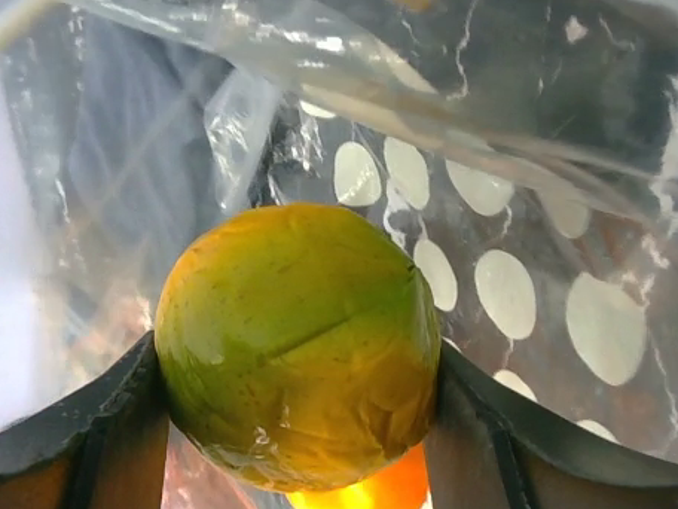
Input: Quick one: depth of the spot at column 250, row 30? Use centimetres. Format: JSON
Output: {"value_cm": 27.8}
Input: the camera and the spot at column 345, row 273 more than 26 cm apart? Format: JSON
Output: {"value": false}
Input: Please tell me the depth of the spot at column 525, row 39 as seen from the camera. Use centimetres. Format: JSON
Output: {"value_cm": 18.6}
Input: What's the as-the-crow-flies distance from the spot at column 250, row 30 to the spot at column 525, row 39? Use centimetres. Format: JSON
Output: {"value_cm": 14.2}
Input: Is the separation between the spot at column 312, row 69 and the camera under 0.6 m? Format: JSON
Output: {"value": true}
